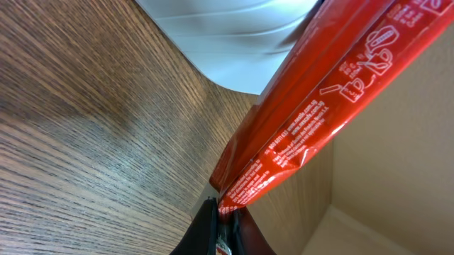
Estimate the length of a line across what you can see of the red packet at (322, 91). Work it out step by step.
Physical size ≈ 2.6 cm
Edges: (288, 56), (349, 119)
Size in the image = √((349 - 288)² + (119 - 56)²) = 88 px
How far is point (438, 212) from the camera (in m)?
0.39
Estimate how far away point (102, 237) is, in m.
0.12
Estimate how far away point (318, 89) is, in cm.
6.2
